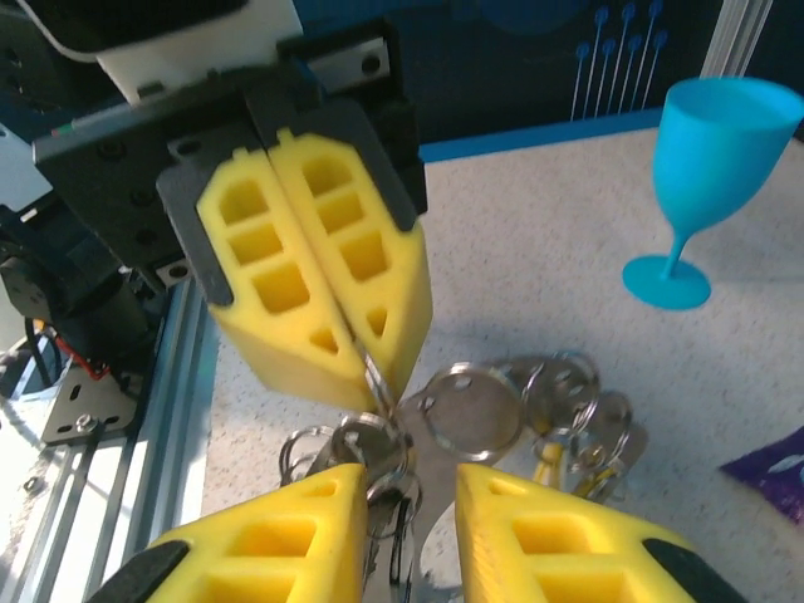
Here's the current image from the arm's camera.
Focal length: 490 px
If the gripper's lateral error is its position minus the blue goblet's, with leftward positive in the camera view, is that error positive or negative?
positive
Hit the purple snack packet at (x=771, y=470) from its left side, as seen in the image: would it move toward the picture's middle?
no
If a plan requires the blue goblet to be right of the gripper in the camera view, is that requirement met?
yes
